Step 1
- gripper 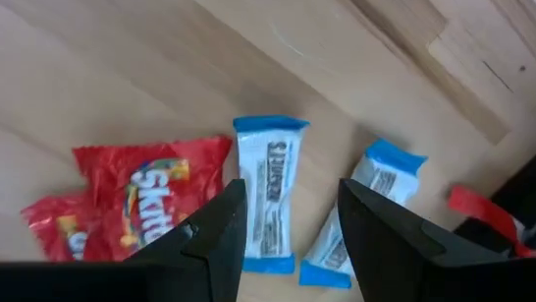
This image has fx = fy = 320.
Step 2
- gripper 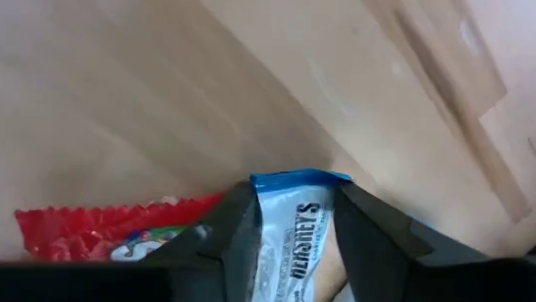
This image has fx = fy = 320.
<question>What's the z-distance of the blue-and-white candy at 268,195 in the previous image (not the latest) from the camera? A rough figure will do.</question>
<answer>It's roughly 15 cm from the lens.</answer>
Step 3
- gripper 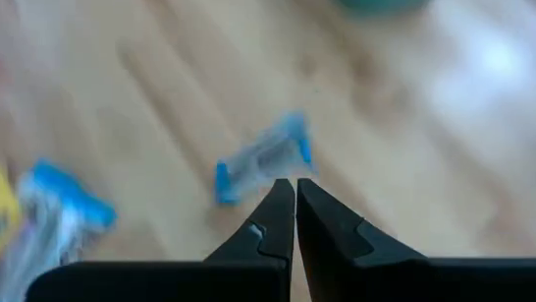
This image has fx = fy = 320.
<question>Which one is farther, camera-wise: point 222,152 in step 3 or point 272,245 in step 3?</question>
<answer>Point 222,152 in step 3 is further.</answer>
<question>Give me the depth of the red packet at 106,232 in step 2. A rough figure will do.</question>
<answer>The camera is 8 cm from the red packet at 106,232 in step 2.</answer>
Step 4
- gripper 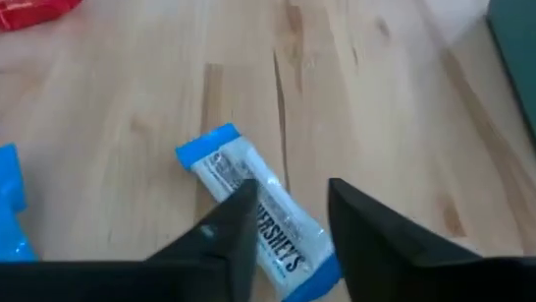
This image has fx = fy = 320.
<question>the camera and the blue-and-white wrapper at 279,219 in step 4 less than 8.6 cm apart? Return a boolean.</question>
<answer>false</answer>
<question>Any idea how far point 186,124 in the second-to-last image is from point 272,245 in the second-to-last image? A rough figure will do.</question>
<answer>Straight line: 19 cm.</answer>
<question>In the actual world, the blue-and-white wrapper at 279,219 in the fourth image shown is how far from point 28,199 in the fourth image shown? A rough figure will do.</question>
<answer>Somewhere around 11 cm.</answer>
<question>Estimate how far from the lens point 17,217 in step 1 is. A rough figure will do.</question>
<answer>16 cm, roughly.</answer>
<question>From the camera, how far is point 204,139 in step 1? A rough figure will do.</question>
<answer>Around 15 cm.</answer>
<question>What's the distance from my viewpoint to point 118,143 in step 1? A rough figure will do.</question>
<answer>Around 15 cm.</answer>
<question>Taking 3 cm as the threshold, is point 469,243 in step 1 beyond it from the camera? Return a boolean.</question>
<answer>true</answer>
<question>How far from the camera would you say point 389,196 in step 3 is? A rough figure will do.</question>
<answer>Looks like 24 cm.</answer>
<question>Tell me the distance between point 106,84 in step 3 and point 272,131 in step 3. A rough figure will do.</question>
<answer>That's roughly 14 cm.</answer>
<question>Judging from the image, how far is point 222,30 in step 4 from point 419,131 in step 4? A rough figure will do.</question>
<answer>I'd say 14 cm.</answer>
